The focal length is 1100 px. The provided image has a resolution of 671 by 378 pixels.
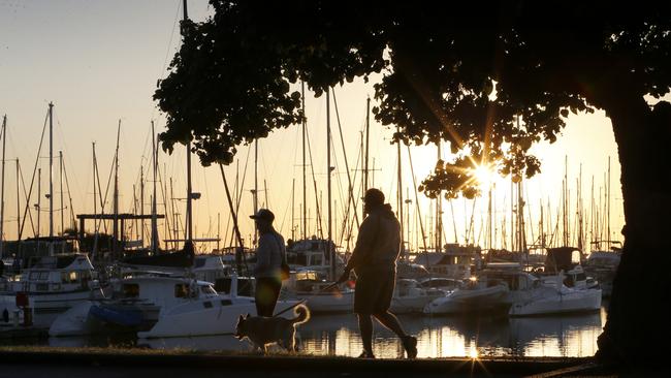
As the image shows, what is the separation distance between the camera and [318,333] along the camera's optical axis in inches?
1841

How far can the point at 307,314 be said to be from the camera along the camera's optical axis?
1459cm

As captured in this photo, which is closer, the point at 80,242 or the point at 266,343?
the point at 266,343

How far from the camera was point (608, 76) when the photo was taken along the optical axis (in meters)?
12.5

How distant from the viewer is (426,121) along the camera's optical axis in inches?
629

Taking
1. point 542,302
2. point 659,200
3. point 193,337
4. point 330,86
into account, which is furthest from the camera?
point 542,302

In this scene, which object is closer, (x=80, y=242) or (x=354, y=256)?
(x=354, y=256)

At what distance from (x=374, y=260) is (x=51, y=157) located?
65.2m

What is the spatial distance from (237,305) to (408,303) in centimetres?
1790

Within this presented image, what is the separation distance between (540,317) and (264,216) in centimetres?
4551

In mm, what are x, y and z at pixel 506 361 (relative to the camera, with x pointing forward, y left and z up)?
(11469, -1782, -1803)

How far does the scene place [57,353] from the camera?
12.7 metres

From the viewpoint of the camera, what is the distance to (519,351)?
1476 inches

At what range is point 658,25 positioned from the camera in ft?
43.0

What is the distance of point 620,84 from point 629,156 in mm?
823

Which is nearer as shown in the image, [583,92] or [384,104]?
[583,92]

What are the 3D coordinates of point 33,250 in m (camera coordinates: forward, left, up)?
(67.94, 18.65, -3.79)

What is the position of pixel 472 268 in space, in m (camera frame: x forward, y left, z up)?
(75.88, -9.44, -5.45)

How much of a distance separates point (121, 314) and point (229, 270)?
17170 millimetres

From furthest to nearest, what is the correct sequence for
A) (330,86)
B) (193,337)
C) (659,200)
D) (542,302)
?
(542,302) > (193,337) > (330,86) > (659,200)

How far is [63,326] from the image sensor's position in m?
43.6

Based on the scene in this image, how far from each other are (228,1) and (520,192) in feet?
200

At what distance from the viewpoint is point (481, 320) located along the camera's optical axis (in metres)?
58.1
